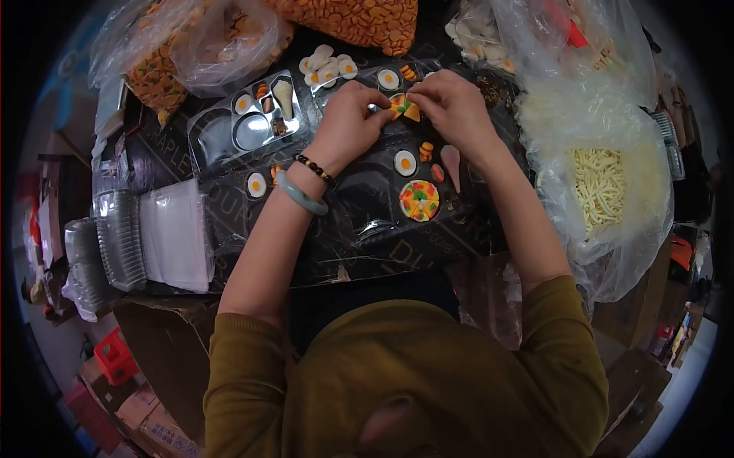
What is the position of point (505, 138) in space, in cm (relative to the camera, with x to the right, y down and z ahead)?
(22.2, -15.6, 32.0)

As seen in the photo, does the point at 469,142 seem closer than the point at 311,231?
Yes

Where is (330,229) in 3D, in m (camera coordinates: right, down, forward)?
(-0.058, -0.004, 0.330)

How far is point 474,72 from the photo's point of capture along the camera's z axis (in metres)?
0.30

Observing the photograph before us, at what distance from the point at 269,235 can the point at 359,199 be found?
14.6 cm

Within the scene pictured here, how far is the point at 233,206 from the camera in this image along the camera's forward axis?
0.32m

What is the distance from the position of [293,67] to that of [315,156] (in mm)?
207

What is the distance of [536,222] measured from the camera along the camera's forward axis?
0.762 ft

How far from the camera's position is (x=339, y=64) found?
28.7 centimetres

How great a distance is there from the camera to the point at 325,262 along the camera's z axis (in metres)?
0.34

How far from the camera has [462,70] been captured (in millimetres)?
302

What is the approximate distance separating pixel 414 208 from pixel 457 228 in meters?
0.08

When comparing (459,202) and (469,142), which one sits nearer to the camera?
(469,142)

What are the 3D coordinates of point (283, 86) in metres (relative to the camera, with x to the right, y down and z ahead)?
(-0.128, -0.212, 0.274)

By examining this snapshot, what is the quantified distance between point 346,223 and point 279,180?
0.417ft

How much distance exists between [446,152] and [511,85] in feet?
0.66

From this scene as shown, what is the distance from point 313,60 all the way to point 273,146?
0.485 ft

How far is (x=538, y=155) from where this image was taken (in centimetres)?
29.7

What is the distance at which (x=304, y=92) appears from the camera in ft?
0.99

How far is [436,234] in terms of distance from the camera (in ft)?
1.11
